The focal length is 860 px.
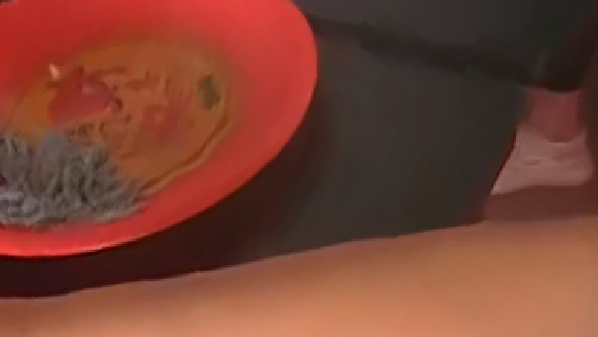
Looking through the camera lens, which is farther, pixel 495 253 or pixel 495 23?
pixel 495 23

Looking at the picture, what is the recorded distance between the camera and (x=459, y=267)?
0.311m

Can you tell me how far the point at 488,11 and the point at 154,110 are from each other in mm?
717

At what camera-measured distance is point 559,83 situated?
45.99 inches

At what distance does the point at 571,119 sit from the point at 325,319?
101.8cm

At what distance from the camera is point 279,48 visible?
0.460 metres

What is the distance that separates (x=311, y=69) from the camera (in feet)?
1.455

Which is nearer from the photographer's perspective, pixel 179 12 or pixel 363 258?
pixel 363 258

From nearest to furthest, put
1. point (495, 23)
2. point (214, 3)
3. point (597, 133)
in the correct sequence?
point (214, 3) < point (495, 23) < point (597, 133)

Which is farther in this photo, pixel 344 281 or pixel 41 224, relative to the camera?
pixel 41 224

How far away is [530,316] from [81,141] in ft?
0.857

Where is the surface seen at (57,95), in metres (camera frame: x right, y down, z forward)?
(-0.140, -0.042, 0.497)

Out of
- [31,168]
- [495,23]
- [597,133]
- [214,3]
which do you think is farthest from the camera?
[597,133]

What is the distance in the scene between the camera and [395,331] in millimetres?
298

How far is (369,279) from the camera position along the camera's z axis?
310mm

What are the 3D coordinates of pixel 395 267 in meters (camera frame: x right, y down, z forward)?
(0.035, 0.036, 0.313)

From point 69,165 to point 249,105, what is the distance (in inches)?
3.83

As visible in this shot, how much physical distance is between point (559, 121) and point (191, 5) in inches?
33.68

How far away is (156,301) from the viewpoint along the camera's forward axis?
0.287m

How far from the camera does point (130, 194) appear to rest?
426 millimetres

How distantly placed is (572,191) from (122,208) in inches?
42.82

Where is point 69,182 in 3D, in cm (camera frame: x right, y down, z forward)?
(-11.5, 0.7, 43.3)

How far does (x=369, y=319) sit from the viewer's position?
30.0cm
